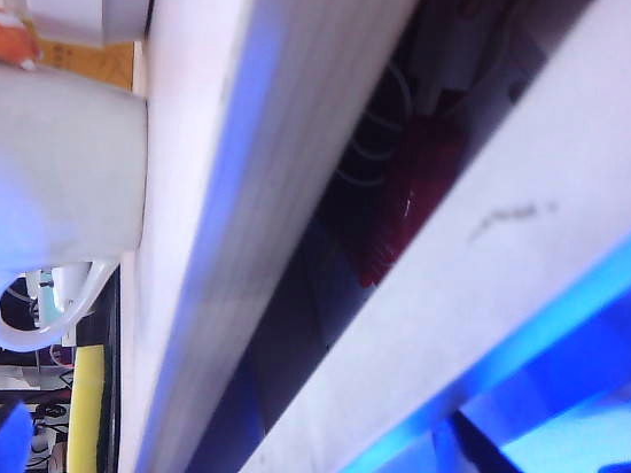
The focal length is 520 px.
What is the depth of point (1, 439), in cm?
8.0
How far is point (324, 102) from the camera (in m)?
0.082
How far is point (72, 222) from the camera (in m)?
0.220
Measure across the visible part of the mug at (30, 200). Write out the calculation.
Real size ≈ 13.2 cm
Edge pixels: (19, 350), (40, 66)
Size in the image = √((40 - 19)² + (350 - 66)²) = 285 px
